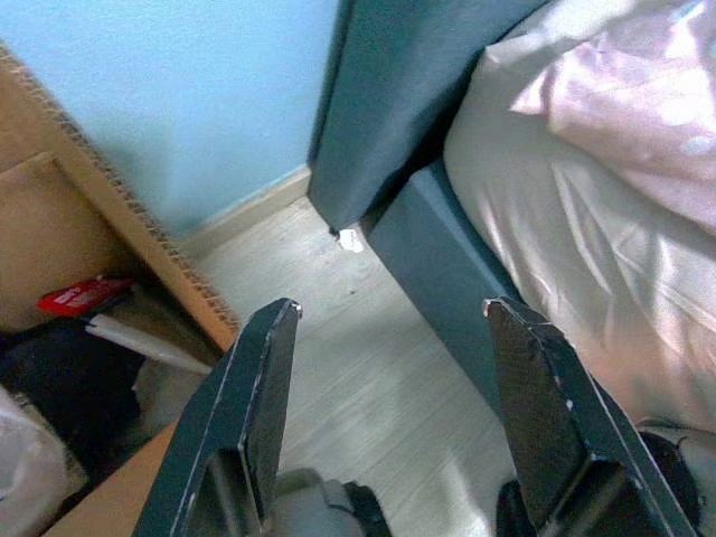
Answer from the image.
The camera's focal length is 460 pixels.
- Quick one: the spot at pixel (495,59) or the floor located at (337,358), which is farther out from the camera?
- the floor located at (337,358)
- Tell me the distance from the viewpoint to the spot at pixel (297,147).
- about 589 mm
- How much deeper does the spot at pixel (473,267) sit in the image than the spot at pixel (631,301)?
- about 152 mm
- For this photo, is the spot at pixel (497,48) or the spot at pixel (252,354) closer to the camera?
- the spot at pixel (252,354)
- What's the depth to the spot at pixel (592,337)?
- about 406 mm
